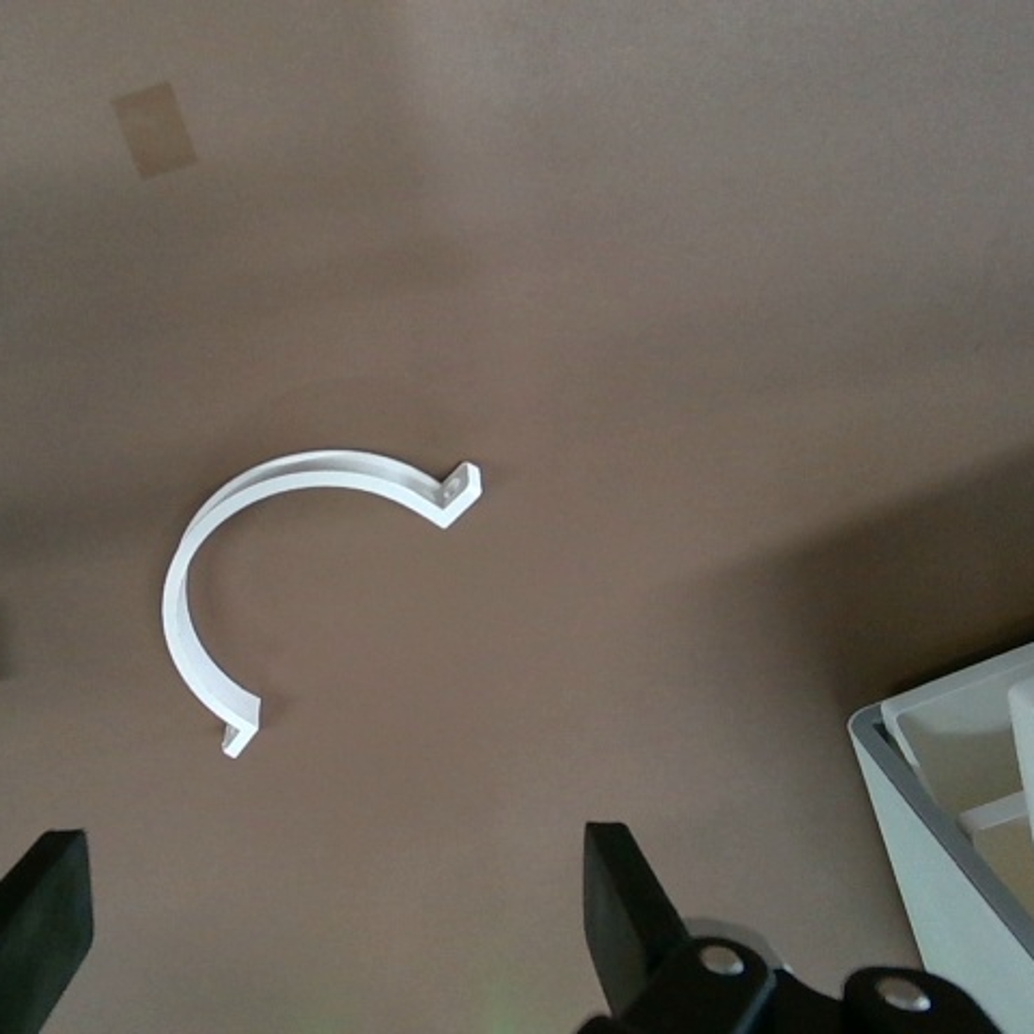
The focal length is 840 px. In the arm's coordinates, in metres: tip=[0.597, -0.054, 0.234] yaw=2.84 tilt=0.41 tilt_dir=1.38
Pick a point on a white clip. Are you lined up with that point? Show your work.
White clip: at (337, 468)
Spot straight below the gripper: (342, 410)
Offset right in the image ≈ -0.003 m
Offset up in the image ≈ -0.027 m
Image right, in the arm's axes = (cos(yaw), sin(yaw)) = (cos(2.84), sin(2.84)) = (-0.955, 0.297)
Image up, in the arm's axes = (-sin(yaw), cos(yaw)) = (-0.297, -0.955)
Move = offset right × image right + offset up × image up = -0.003 × (-0.955, 0.297) + (-0.027) × (-0.297, -0.955) = (0.011, 0.025) m
Target = tip + move = (0.597, -0.054) + (0.011, 0.025) = (0.608, -0.029) m
Distance to move = √(0.011² + 0.025²) = 0.027 m
Lined up (within 0.02 m)? 0.027 ≥ 0.02, so no
